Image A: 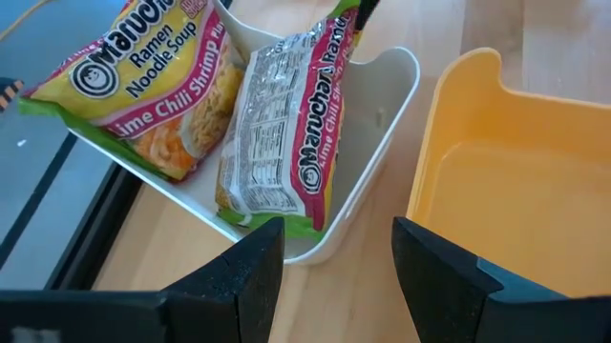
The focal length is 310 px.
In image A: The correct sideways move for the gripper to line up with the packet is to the left.
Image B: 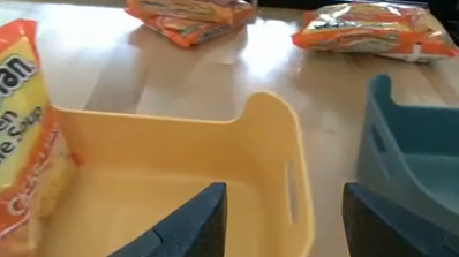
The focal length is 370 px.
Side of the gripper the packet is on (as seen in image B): right
